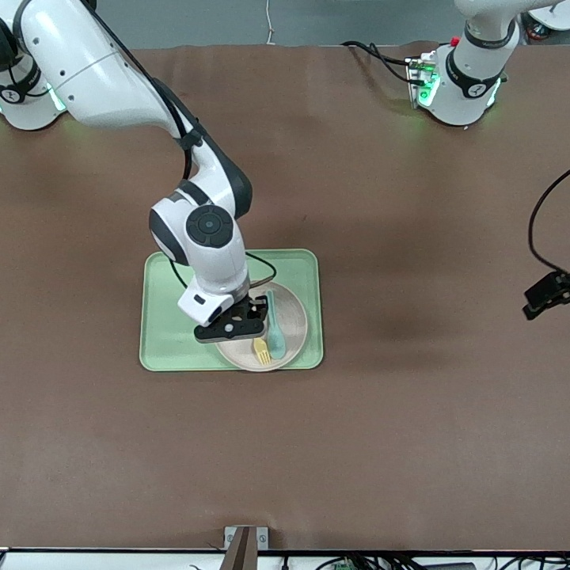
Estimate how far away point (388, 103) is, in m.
1.319
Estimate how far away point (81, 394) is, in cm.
107.1
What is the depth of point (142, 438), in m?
1.039
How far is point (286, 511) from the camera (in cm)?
97.8
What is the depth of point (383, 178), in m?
1.239
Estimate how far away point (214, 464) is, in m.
1.015
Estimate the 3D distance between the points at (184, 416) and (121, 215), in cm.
48.8
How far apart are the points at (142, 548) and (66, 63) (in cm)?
83.1
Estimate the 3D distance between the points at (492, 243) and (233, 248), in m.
0.711
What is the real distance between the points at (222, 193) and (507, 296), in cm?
69.9
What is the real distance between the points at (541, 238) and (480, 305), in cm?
22.6
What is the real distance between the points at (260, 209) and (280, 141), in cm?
19.0
